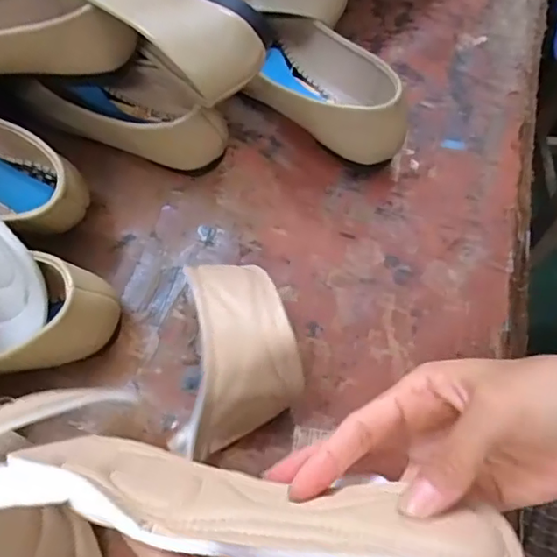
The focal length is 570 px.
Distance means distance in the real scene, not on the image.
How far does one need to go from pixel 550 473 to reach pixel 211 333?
7.61 inches

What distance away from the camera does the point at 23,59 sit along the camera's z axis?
0.385 m

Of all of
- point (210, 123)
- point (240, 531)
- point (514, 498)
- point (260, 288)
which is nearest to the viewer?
point (240, 531)

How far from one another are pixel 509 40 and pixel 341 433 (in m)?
0.414

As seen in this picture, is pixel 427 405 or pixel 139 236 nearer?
pixel 427 405

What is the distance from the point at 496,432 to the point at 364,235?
0.226 meters

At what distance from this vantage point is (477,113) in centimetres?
47.3

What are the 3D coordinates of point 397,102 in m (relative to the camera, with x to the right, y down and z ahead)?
(0.087, -0.128, 0.398)

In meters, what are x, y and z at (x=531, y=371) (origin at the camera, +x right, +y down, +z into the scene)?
(0.112, 0.041, 0.249)

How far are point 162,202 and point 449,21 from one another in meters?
0.316

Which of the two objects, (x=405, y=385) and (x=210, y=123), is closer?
(x=405, y=385)

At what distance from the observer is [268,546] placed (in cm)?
23.0

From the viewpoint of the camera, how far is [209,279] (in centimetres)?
37.5

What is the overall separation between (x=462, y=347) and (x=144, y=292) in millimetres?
237

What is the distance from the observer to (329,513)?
9.80 inches

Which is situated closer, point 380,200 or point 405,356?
point 405,356

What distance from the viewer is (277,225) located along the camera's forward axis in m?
0.447

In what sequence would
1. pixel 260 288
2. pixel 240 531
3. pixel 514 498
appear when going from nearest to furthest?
pixel 240 531, pixel 514 498, pixel 260 288

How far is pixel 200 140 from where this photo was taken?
1.405ft

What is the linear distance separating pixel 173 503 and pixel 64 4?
13.79 inches

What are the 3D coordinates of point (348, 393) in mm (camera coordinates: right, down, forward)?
(49, 79, 401)

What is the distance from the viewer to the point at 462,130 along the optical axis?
1.542ft

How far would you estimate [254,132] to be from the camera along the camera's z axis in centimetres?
47.8
